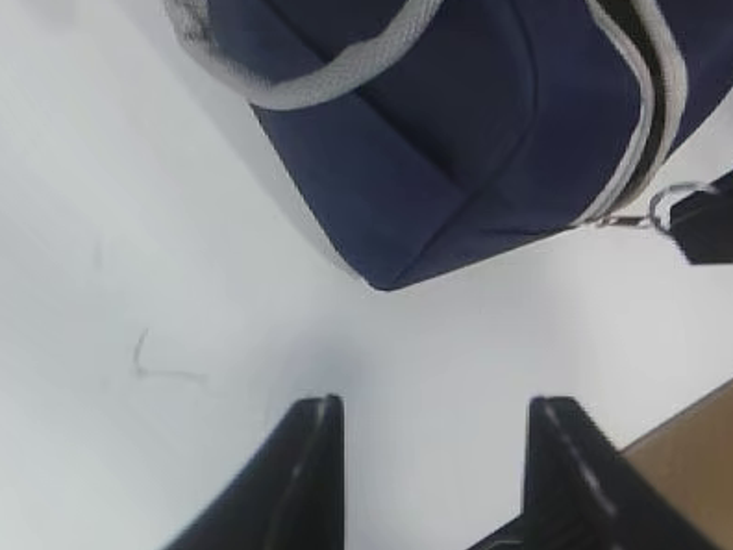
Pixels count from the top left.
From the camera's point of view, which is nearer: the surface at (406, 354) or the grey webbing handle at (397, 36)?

grey webbing handle at (397, 36)

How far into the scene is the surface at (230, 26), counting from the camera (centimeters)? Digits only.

35.5

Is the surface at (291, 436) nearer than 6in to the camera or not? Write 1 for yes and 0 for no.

1

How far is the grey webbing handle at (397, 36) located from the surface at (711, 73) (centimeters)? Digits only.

11.0

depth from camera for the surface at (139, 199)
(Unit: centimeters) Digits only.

43.1

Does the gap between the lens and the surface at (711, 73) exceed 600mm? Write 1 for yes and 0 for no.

0

